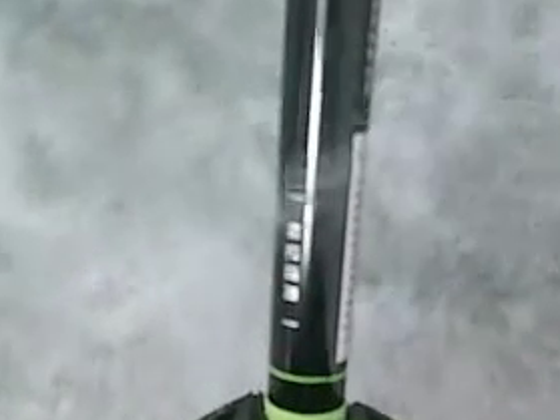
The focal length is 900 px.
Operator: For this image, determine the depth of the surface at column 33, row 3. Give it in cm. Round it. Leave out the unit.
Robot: 18
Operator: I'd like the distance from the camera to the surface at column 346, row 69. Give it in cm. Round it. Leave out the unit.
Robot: 11
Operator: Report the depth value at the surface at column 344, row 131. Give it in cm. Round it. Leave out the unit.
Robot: 11
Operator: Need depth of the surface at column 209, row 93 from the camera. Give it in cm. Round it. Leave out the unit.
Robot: 18
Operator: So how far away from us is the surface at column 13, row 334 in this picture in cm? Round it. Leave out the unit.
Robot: 19
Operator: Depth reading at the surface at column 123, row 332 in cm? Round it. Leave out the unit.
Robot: 19
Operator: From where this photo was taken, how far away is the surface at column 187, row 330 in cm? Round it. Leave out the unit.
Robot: 19
